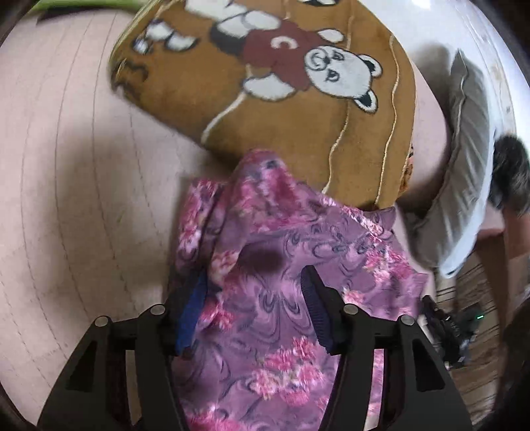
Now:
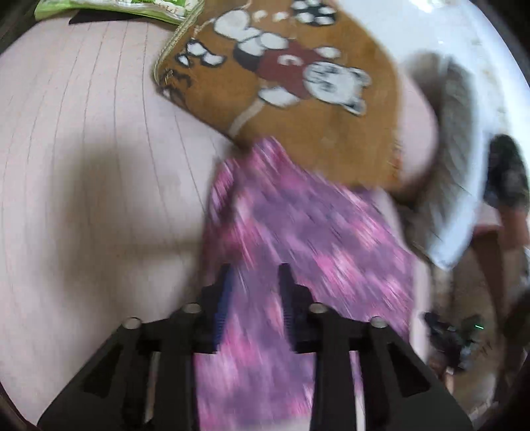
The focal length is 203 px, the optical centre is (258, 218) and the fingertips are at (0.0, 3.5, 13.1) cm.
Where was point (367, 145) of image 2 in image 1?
[379, 148]
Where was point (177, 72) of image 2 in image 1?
[133, 61]
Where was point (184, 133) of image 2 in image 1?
[139, 140]
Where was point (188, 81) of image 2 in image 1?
[146, 70]
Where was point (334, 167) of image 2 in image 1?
[339, 177]
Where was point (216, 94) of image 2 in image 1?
[184, 86]
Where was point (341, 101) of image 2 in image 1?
[349, 94]
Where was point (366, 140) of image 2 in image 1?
[378, 142]
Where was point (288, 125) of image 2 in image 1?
[282, 125]
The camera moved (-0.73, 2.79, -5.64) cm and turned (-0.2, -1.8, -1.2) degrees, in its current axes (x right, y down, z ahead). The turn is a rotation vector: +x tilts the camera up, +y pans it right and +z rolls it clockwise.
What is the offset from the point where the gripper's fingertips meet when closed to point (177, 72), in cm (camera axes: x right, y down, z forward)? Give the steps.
Same point in image 1: (133, 61)
Lens distortion: too large to triangulate
Estimated depth ≈ 15.8 cm
Right of the camera ≈ -8.4 cm
Down from the camera ≈ -15.2 cm
From the fingertips = (right, down, depth) - fingertips = (-8.4, -15.2, 15.8) - (0.0, 3.5, 13.1) = (-8.4, -18.7, 2.7) cm
Between the fingers? no
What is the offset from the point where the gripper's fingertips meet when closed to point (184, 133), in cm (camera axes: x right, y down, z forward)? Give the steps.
Same point in image 1: (139, 140)
Lens distortion: too large to triangulate
Estimated depth ≈ 19.2 cm
Right of the camera ≈ -7.9 cm
Down from the camera ≈ -9.1 cm
From the fingertips = (right, down, depth) - fingertips = (-7.9, -9.1, 19.2) - (0.0, 3.5, 13.1) = (-7.9, -12.6, 6.1) cm
Between the fingers? no
